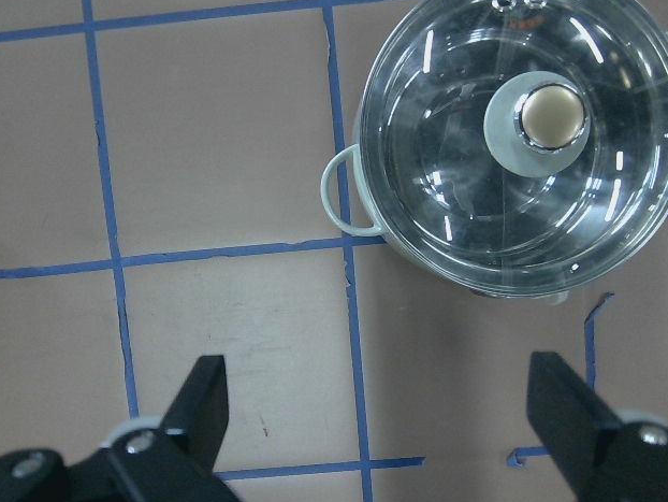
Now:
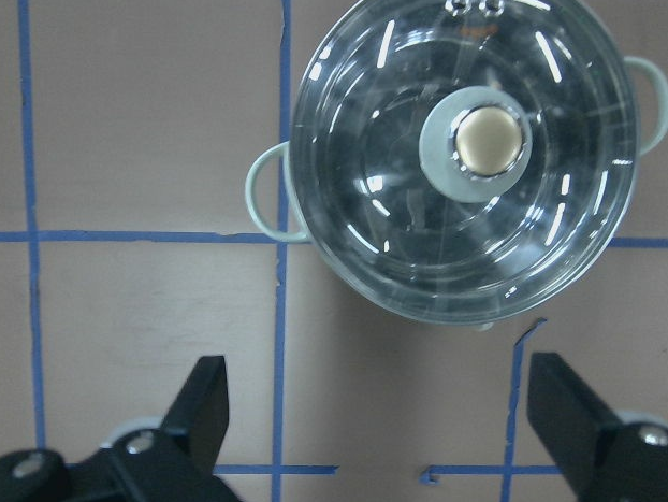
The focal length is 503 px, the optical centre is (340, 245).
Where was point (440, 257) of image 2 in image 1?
[503, 241]
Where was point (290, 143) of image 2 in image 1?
[361, 145]
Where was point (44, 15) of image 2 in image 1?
[114, 61]
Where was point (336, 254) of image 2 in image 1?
[411, 241]
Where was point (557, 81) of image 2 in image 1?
[601, 62]
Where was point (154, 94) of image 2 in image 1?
[218, 120]
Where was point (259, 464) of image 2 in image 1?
[348, 461]
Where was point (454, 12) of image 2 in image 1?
[500, 9]
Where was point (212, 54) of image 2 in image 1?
[267, 78]
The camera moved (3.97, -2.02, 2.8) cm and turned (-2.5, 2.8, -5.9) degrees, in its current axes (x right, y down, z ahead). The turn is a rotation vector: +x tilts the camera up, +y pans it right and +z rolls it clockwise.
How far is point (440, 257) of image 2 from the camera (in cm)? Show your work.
Same point in image 1: (503, 241)
Lens distortion: small
With the camera's turn undone = (503, 241) rotated by (2.5, -2.8, 5.9) degrees = (477, 235)
Disparity in x = 477 - 440 = 37 px
Pixels from centre = 477 - 340 = 137 px
Depth = (focal length · move right - pixels from centre · move ahead) / disparity = (503 · 3.97 - 137 · 2.8) / 37 = (1996.91 - 383.6) / 37 = 1613.31 / 37 = 43.6 cm
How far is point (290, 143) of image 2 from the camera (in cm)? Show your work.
Same point in image 1: (361, 145)
Lens distortion: small
With the camera's turn undone = (361, 145) rotated by (2.5, -2.8, 5.9) degrees = (348, 124)
Disparity in x = 348 - 290 = 58 px
Pixels from centre = 348 - 340 = 8 px
Depth = (focal length · move right - pixels from centre · move ahead) / disparity = (503 · 3.97 - 8 · 2.8) / 58 = (1996.91 - 22.4) / 58 = 1974.51 / 58 = 34.0 cm
